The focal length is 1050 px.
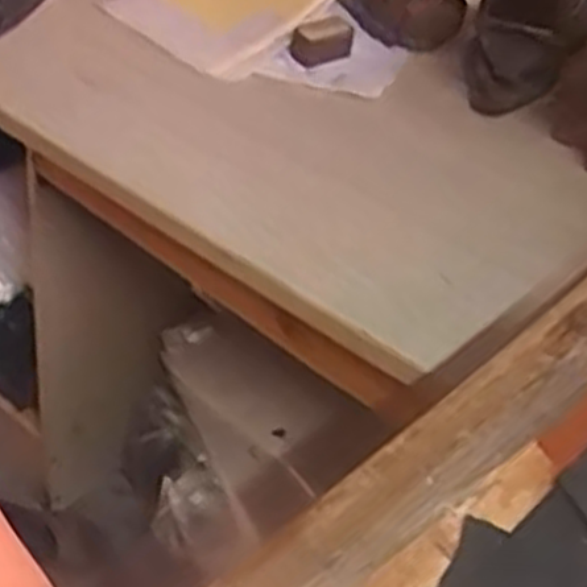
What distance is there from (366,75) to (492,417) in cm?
74.5

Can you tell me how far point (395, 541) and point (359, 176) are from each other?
0.64 meters

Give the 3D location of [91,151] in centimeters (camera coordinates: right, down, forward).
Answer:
(-20.1, -14.2, 104.1)

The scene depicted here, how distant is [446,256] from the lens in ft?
3.20

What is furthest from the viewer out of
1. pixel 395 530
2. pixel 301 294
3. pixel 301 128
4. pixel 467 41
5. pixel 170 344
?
pixel 170 344

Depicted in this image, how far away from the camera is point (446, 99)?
1.20 m

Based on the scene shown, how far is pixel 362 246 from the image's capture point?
969mm

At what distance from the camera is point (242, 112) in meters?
1.13

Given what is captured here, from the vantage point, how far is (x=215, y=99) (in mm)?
1152

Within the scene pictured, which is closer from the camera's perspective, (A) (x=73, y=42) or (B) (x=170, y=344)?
(A) (x=73, y=42)

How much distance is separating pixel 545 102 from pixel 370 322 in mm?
438

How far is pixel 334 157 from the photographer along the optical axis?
108.6 cm

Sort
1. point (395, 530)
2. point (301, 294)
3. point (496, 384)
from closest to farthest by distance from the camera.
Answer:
point (395, 530), point (496, 384), point (301, 294)

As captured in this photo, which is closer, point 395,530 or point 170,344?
point 395,530

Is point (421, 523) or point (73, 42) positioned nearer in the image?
point (421, 523)

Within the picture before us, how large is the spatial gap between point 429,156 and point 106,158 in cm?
33.8

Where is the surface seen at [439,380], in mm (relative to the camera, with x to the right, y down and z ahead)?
(117, 70, 837)

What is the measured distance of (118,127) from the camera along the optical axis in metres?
1.09

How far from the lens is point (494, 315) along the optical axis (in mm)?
905

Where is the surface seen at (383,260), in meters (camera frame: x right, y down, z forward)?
(0.082, -0.030, 0.963)

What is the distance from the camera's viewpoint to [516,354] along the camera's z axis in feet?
1.83

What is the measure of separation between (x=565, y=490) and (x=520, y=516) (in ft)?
0.09

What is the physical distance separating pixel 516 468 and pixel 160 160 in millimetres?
613
